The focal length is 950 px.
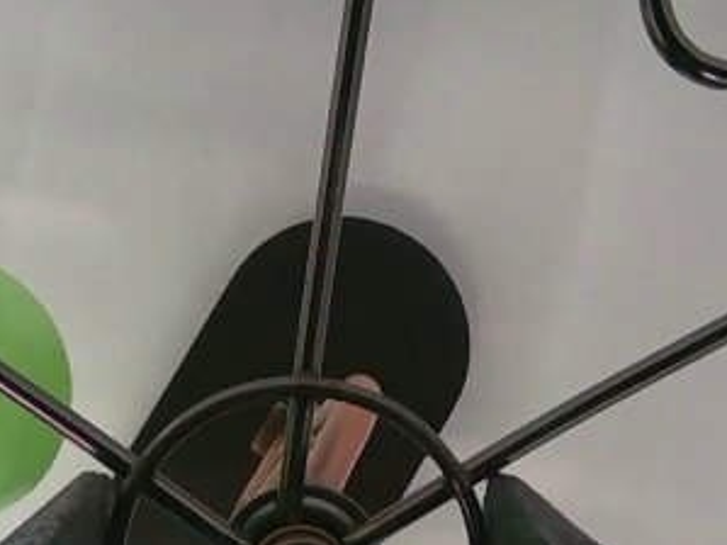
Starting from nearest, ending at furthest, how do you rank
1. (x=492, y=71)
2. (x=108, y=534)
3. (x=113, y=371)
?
(x=108, y=534) < (x=113, y=371) < (x=492, y=71)

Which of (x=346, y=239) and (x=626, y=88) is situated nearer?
(x=346, y=239)

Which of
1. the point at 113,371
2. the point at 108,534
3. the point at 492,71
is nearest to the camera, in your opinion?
the point at 108,534

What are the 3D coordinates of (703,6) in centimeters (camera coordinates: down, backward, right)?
(-13.2, -50.2, 17.0)

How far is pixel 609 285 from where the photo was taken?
476mm

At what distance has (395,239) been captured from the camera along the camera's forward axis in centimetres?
46.1

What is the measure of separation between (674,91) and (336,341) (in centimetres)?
21.2

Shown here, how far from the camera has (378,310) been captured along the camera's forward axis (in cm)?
45.2

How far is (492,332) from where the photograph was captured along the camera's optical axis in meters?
0.47

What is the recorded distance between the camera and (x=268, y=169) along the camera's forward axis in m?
0.48

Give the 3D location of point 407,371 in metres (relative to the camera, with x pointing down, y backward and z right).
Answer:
(0.047, -0.448, 0.020)

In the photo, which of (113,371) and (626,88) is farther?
(626,88)

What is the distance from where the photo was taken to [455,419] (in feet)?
1.51

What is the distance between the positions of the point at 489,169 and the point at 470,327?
80 millimetres

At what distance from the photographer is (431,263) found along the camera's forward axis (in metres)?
0.46

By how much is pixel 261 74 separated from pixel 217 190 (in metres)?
0.06

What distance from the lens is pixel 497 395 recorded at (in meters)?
0.46

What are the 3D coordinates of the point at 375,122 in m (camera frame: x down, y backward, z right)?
(-0.073, -0.483, 0.005)

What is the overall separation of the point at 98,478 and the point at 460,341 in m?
0.33

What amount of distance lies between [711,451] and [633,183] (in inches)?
5.40

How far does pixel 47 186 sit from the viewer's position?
1.538ft

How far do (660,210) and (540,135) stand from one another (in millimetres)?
70
